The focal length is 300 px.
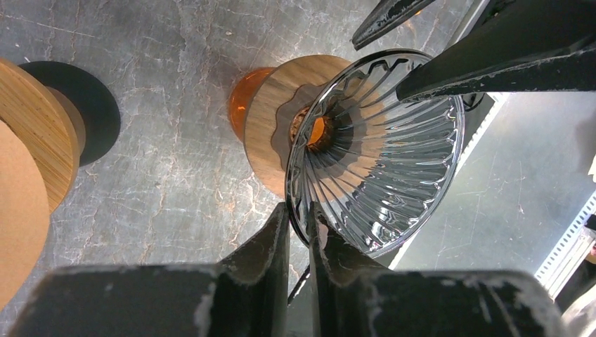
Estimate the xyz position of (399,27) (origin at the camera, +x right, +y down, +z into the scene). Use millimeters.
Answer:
(111, -163, 348)

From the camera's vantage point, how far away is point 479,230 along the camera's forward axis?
49.8 cm

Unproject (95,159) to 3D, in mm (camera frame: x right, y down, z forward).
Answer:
(-186, -9, 270)

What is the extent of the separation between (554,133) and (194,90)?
55.0cm

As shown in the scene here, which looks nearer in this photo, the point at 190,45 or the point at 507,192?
the point at 190,45

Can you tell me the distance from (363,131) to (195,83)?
0.182m

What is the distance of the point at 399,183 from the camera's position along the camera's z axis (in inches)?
7.52

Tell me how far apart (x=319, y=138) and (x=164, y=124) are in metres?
0.169

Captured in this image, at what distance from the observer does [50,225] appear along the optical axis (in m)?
0.290

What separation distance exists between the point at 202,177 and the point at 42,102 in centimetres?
18.6

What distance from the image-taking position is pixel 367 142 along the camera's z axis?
200 millimetres

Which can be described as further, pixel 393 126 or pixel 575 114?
pixel 575 114

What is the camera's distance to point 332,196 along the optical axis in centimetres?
19.5

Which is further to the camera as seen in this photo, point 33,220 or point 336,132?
point 336,132

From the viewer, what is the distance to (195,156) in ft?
1.031

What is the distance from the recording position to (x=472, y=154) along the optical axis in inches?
17.42

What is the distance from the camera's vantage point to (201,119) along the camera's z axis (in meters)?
0.305
